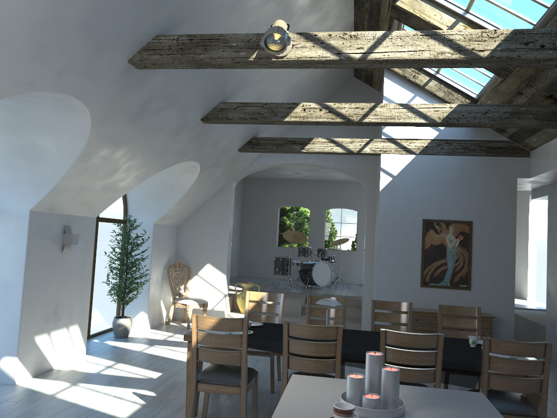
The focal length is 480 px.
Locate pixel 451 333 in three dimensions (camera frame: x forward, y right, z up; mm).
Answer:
(5420, 1947, -1397)

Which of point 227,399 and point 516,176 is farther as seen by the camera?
point 516,176

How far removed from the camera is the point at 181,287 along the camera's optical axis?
906cm

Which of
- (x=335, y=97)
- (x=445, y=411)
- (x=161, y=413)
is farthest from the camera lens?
(x=335, y=97)

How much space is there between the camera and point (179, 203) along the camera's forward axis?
327 inches

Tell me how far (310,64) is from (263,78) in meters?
2.46

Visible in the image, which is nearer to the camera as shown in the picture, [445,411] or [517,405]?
[445,411]

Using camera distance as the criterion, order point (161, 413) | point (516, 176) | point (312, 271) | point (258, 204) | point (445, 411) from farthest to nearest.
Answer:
point (258, 204)
point (312, 271)
point (516, 176)
point (161, 413)
point (445, 411)

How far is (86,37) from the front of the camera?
3591 mm

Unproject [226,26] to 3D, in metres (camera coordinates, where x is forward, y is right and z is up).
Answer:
(4.74, -0.52, 1.79)

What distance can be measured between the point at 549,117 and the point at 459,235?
7.96 ft

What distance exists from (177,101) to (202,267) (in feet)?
15.1

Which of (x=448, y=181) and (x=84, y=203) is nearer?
(x=84, y=203)

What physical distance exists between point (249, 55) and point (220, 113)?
84.3 inches

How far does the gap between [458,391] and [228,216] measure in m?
7.02

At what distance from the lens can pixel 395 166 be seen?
7607mm

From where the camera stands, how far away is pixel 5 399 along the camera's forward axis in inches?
180

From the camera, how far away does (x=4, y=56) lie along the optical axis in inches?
127

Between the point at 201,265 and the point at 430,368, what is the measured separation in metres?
6.00

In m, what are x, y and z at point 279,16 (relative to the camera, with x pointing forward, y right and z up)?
(5.29, 0.01, 2.11)

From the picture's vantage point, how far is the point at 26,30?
317 centimetres

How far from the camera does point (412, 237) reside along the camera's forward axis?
7.49m

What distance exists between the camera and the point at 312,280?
11658mm
